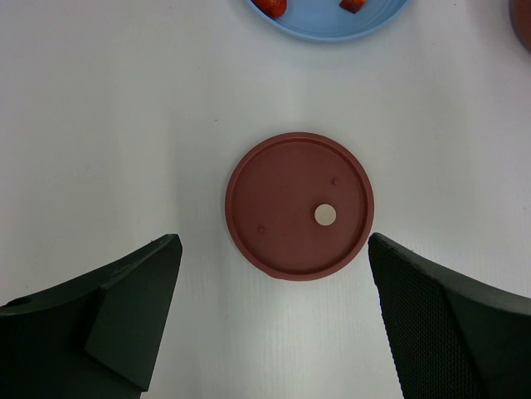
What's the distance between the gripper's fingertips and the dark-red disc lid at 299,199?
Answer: 7.0 in
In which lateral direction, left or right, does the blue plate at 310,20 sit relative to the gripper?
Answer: Right
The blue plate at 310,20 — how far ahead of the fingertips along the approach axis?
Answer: 11.0 in
